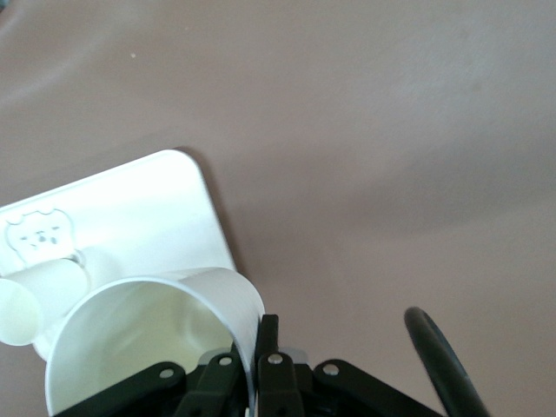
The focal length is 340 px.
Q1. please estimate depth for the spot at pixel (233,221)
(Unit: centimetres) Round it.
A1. 37 centimeters

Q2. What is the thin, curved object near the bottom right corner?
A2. It looks like a black cable or tube.

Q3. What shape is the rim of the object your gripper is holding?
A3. Round

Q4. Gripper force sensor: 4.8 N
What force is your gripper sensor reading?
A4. 4.8 N

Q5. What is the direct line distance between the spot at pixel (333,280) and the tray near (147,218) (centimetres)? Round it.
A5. 22 centimeters

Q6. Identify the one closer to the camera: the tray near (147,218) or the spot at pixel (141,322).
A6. The spot at pixel (141,322)

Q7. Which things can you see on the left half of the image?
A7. A white cup, a small white cylinder, a white tray-like object with a cartoon face, and part of your black gripper

